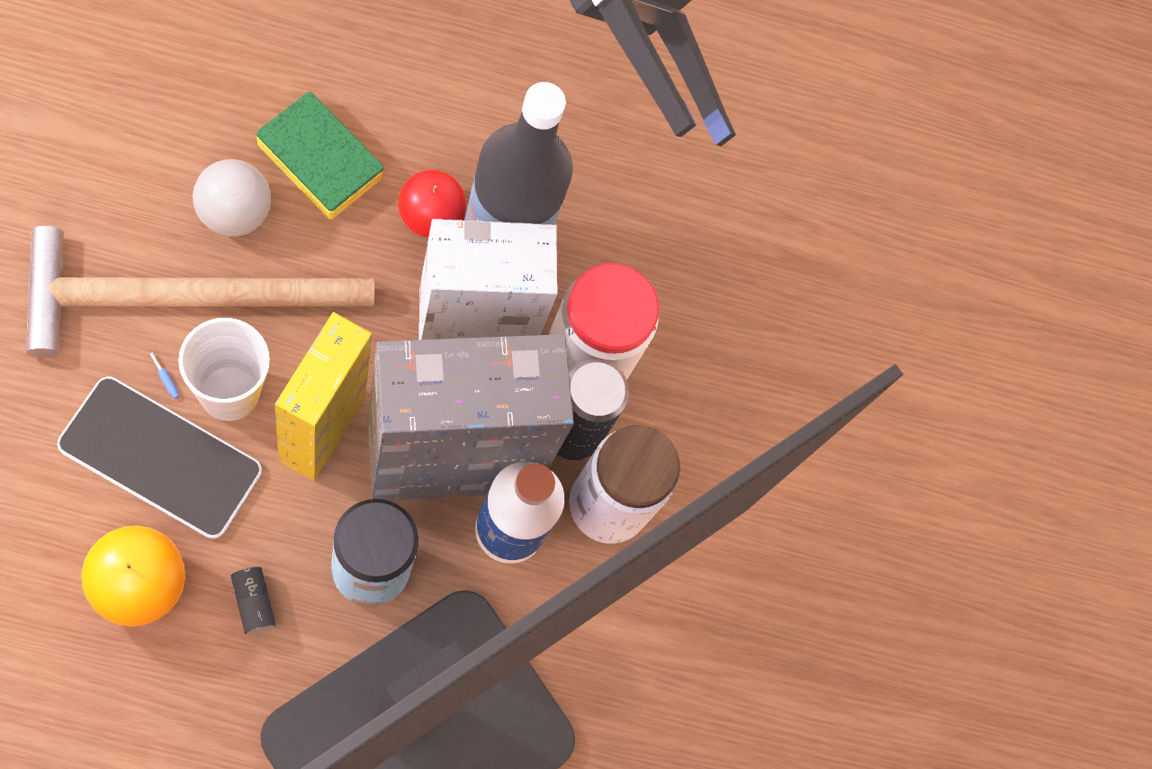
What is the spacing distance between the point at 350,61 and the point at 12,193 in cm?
32.5

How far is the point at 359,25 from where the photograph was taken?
5.041 ft

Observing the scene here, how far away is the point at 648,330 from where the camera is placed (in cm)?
133.8

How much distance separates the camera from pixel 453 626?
54.22 inches

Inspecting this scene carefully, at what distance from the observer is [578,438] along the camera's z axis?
4.513ft

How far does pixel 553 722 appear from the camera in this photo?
4.484 ft

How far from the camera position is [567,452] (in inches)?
55.92

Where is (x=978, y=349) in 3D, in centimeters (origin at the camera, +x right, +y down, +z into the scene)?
(37.6, -3.2, 153.7)

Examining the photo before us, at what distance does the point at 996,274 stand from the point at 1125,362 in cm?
14.7

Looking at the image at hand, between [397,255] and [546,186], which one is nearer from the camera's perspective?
[546,186]

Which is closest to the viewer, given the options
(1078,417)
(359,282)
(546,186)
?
(546,186)

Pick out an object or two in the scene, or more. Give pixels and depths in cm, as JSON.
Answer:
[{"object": "jar", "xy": [607, 316], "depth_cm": 133.6}, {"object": "box", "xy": [487, 279], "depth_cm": 131.0}]

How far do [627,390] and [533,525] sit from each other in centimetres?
13.7

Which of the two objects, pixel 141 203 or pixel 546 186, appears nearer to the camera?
pixel 546 186

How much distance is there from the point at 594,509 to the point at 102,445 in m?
0.42

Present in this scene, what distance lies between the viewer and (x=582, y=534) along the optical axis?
1.43 m

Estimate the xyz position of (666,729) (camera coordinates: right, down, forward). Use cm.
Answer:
(7.6, 29.2, 138.9)

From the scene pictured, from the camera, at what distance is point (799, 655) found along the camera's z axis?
4.678 feet
